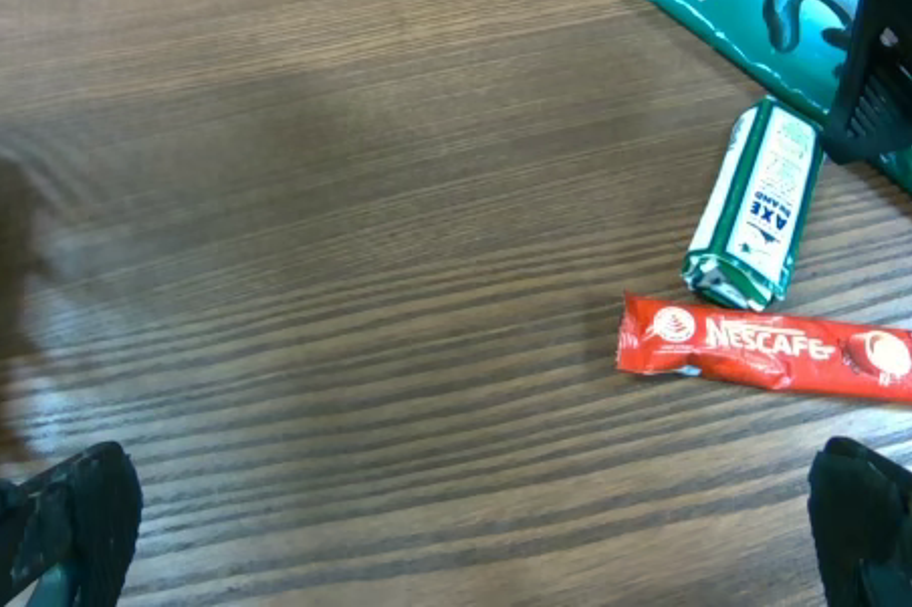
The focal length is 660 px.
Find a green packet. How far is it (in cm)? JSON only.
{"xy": [739, 265], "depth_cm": 25.0}
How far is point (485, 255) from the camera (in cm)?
27.3
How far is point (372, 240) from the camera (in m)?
0.275
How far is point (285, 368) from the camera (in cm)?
24.7
